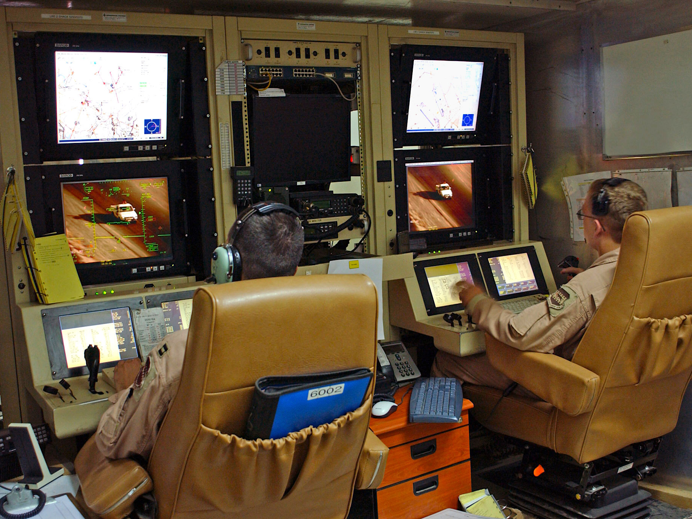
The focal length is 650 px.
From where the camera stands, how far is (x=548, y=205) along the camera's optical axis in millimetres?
3684

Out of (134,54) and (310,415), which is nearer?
(310,415)

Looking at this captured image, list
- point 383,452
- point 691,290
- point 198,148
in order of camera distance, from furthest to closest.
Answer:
point 198,148 → point 691,290 → point 383,452

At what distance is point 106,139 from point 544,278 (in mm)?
2225

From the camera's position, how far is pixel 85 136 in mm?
2585

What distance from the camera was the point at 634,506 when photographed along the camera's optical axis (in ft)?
8.71

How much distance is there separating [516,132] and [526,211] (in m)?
0.43

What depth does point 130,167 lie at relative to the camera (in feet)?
8.74

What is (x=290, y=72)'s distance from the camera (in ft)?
9.50

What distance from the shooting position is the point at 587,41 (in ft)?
11.1

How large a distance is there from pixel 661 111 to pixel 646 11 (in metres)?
0.49

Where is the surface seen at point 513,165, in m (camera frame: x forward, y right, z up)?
(3.52, 0.90, 0.51)

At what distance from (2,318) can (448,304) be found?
194 centimetres

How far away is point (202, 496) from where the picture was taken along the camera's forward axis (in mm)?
1593

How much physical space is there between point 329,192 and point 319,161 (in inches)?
5.7

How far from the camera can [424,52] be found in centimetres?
320

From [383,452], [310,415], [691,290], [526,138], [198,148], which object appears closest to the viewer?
[310,415]

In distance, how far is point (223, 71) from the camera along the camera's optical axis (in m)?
2.76

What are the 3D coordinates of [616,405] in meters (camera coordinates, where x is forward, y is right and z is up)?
(2.40, 1.00, -0.54)

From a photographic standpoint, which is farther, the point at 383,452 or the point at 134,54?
the point at 134,54

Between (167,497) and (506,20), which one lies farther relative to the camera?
(506,20)

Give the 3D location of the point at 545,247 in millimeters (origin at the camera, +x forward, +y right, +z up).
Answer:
(3746, 1147, 69)

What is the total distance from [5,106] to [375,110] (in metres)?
1.56
